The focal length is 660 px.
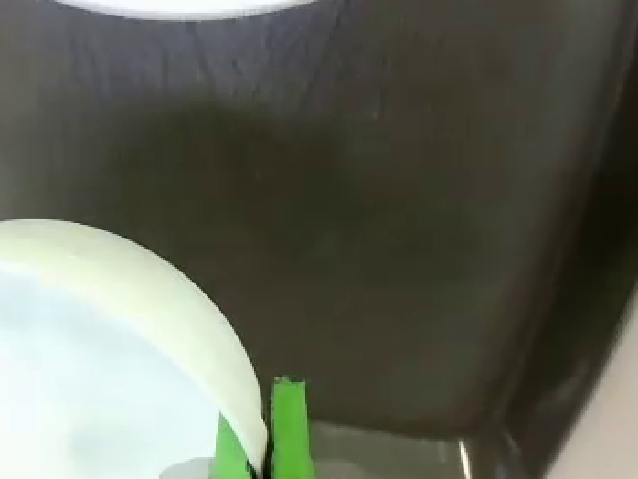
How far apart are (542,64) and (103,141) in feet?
0.461

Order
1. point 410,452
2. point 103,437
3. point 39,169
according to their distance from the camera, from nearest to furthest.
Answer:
point 103,437 < point 39,169 < point 410,452

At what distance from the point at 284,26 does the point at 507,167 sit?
3.22 inches

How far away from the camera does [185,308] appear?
0.396ft

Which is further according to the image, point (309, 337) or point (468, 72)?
point (309, 337)

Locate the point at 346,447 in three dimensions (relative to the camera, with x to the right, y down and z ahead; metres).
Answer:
(0.012, 0.084, 0.262)

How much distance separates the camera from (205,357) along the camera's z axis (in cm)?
11.6

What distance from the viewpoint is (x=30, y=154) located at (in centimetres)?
21.2

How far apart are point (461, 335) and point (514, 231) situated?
4.5 centimetres

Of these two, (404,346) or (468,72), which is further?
(404,346)

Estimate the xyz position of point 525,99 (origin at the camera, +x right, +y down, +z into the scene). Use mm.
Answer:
(64, -42, 194)

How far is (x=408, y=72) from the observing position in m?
0.192

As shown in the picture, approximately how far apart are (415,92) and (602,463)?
190mm

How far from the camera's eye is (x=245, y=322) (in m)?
0.240

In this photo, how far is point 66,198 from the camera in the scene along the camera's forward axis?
21.9 centimetres

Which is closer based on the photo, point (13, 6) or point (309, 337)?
point (13, 6)

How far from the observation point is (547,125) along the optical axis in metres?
0.197

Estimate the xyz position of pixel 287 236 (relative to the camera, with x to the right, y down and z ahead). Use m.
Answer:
(-0.010, -0.001, 0.221)

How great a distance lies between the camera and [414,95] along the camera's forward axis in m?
0.195

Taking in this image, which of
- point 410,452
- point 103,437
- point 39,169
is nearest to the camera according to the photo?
point 103,437

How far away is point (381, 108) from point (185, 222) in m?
0.076

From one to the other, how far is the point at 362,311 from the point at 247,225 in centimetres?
5.2

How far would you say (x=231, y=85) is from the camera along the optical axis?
196 millimetres
